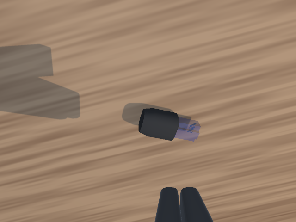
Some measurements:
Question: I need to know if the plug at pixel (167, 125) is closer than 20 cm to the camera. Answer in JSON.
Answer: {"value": true}

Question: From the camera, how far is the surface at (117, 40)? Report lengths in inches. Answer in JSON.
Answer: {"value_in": 5.0}

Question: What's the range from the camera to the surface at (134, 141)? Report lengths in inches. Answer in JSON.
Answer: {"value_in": 6.3}

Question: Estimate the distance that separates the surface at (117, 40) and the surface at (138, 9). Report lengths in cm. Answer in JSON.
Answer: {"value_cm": 1.9}

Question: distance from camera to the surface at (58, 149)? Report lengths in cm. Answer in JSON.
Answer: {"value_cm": 16.0}

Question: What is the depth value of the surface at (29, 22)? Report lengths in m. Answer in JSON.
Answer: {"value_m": 0.119}

